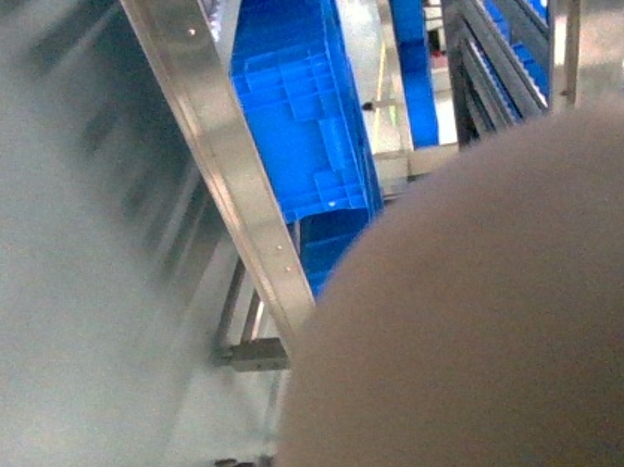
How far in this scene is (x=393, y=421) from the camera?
70 mm

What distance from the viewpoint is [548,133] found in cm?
8.2

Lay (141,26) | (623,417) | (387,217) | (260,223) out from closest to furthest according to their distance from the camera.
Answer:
(623,417) < (387,217) < (141,26) < (260,223)

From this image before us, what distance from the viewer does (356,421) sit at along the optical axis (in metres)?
0.07

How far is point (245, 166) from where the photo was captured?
3.300 feet

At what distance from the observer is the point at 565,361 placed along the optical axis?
62 mm

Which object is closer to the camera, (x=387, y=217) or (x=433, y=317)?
(x=433, y=317)

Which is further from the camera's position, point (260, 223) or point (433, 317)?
point (260, 223)

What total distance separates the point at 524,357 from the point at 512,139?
36mm

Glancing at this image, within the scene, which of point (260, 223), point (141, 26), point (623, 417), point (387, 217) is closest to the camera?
point (623, 417)

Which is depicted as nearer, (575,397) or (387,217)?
(575,397)

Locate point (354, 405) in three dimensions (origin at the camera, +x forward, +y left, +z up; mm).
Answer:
(75, -5, -22)

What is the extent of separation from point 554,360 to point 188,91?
920mm

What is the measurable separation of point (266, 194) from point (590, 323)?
98.3cm

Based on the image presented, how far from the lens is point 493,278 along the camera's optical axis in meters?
0.07

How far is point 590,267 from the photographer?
0.216 feet

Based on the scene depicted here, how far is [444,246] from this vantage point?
0.08 m

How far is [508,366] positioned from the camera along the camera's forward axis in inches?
2.53

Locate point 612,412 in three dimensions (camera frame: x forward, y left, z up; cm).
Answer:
(5.9, -3.1, -1.9)

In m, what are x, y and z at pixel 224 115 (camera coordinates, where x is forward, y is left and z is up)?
(0.951, 0.133, 0.181)

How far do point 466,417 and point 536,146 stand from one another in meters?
0.04

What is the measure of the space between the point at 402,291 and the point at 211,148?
0.94m
